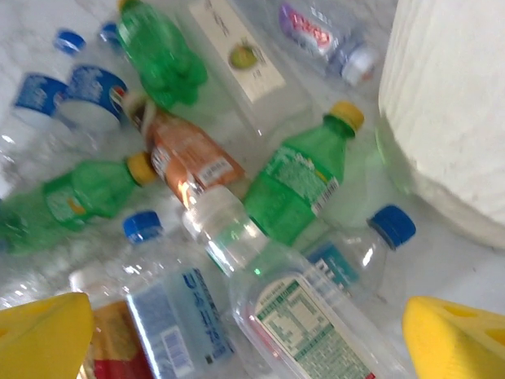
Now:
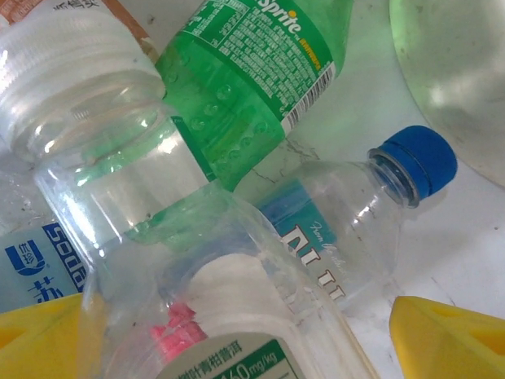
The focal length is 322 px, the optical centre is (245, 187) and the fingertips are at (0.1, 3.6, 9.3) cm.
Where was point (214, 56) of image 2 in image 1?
[276, 182]
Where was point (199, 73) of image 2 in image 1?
[270, 189]
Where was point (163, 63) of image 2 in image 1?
[253, 186]
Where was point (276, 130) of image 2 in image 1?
[309, 213]
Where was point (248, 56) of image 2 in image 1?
[291, 181]
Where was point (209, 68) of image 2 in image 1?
[274, 187]
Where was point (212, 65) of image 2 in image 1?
[275, 186]
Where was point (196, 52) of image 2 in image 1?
[268, 180]
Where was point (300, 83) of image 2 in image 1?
[318, 190]
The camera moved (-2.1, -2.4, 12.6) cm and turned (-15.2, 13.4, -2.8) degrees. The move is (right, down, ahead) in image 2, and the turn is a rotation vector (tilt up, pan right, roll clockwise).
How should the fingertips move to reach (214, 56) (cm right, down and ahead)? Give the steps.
Match in image 1: (276, 182)
Lens distortion: small
Corrected for the turn = (276, 182) rotated by (15.2, -13.4, 2.8) degrees = (202, 93)
Disparity in y = 93 - 56 = 37 px
Pixels from centre = 93 - 187 = -94 px
Depth = (focal length * move down - pixels from centre * move ahead) / disparity = (322 * (-2.4) - (-94) * 12.6) / 37 = (-772.8 - (-1184.4)) / 37 = 411.6 / 37 = 11.1 cm
Right of the camera = (x - centre x) * depth / focal length = (214 - 245) * 11.1 / 322 = -1.1 cm
Down from the camera = (y - centre y) * depth / focal length = (56 - 187) * 11.1 / 322 = -4.5 cm
Offset = (right, down, depth) - fingertips = (-1.1, -4.5, 11.1) - (0.1, 3.6, 9.3) = (-1.2, -8.1, 1.8) cm
If I closed now, would that point be between the fingertips? no
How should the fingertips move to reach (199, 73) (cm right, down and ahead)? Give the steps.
Match in image 1: (270, 189)
Lens distortion: small, but the parallax is too slight for a reliable depth
Estimated depth ≈ 11.1 cm
Right of the camera = (x - centre x) * depth / focal length = (199 - 245) * 11.1 / 322 = -1.6 cm
Down from the camera = (y - centre y) * depth / focal length = (73 - 187) * 11.1 / 322 = -3.9 cm
Offset = (right, down, depth) - fingertips = (-1.6, -3.9, 11.1) - (0.1, 3.6, 9.3) = (-1.7, -7.5, 1.8) cm
If I closed now, would that point be between the fingertips? no
